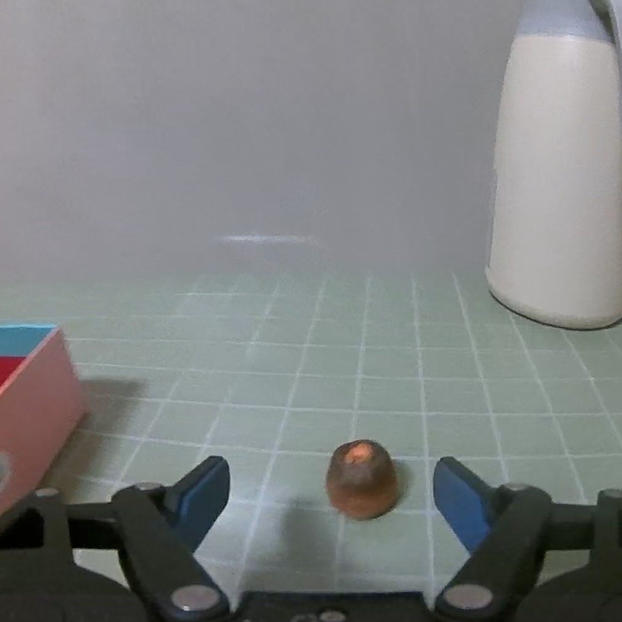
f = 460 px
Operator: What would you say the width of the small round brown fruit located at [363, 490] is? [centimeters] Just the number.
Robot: 3
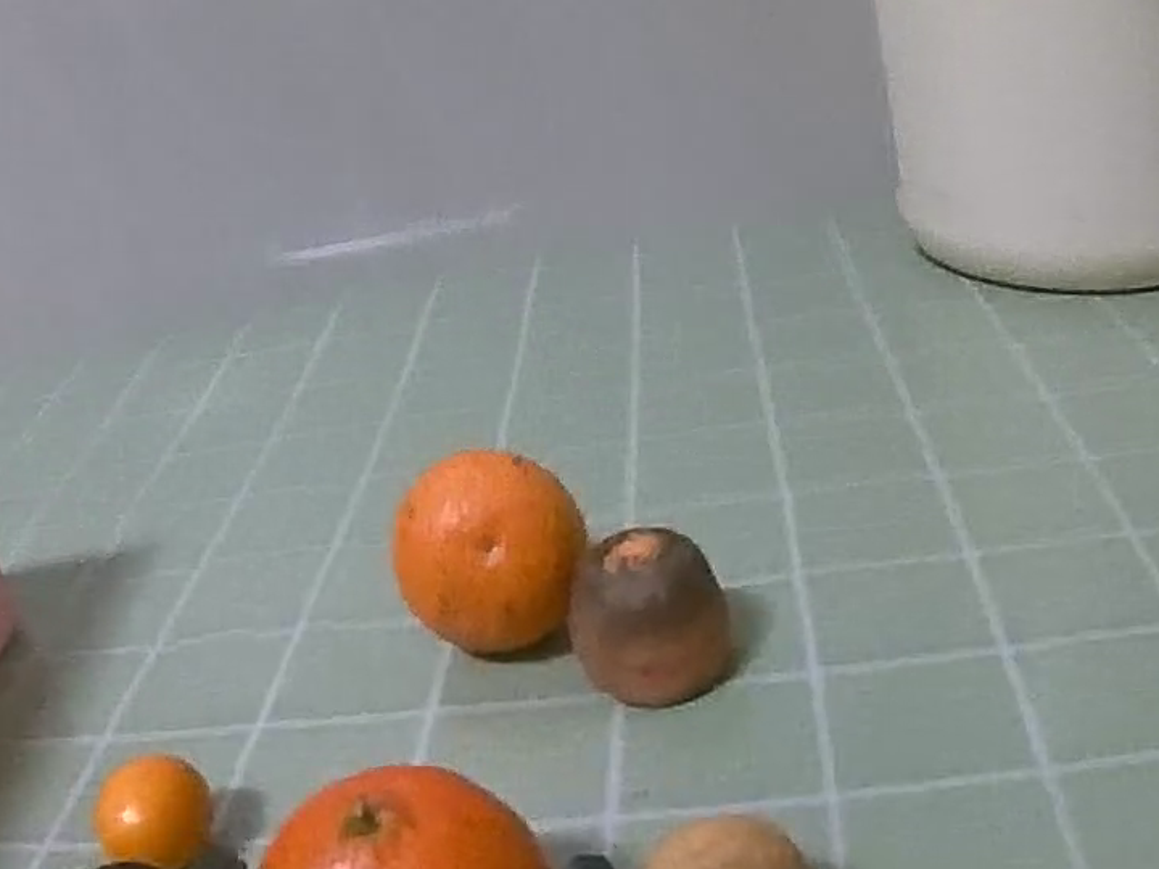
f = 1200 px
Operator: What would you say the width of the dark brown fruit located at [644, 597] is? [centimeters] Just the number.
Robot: 3
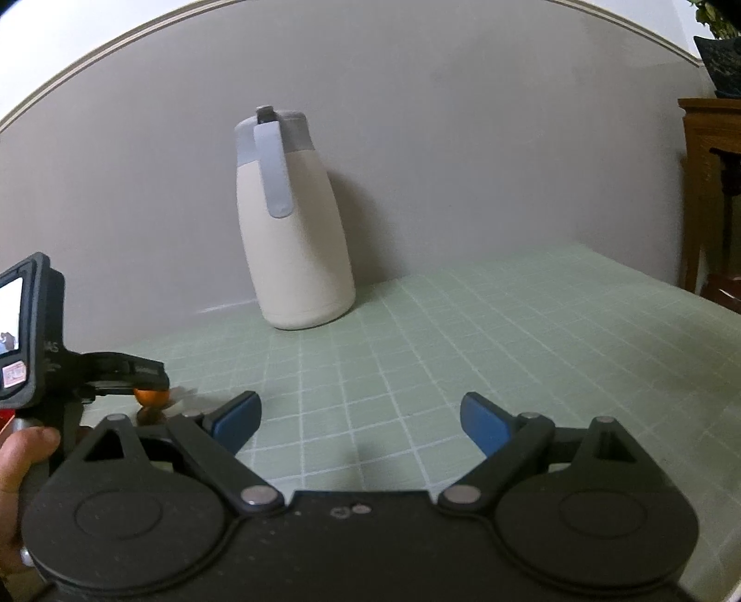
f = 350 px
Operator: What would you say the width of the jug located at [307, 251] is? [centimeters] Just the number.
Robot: 12
